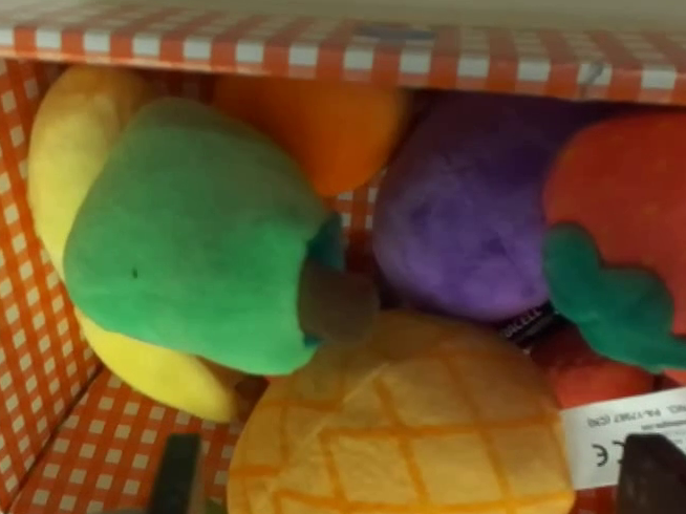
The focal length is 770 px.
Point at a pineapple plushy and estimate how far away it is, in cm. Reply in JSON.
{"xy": [402, 487], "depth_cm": 18.8}
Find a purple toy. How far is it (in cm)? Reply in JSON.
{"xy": [457, 233], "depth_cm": 20.0}
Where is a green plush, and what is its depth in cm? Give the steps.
Pixel: (206, 222)
Edges: (173, 348), (247, 127)
Size in the image = √((247 − 173)² + (348 − 127)²) = 233 px
Real size ≈ 5.7 cm
Depth = focal length × real size ÷ size in the image = 770 × 5.7 ÷ 233 = 18.8 cm
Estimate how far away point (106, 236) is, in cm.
18.3
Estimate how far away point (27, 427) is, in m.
0.29
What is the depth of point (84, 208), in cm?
19.4
